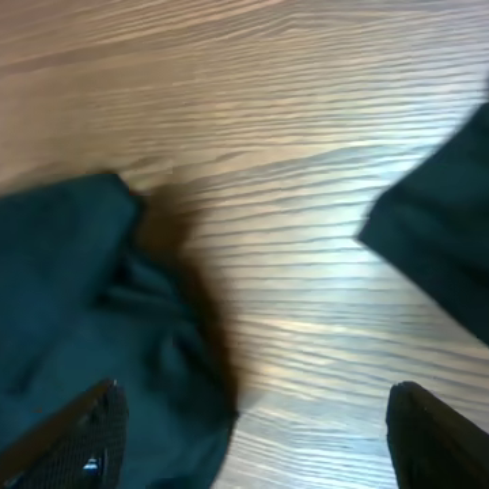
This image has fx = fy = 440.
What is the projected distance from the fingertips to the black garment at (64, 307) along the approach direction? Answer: 6.0 inches
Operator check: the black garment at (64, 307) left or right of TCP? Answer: left
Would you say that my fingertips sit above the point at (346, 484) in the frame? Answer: yes
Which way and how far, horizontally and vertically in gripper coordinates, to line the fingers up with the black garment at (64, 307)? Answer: left: 4.6 inches / down: 2.9 inches
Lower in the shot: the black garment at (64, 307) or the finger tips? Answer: the finger tips
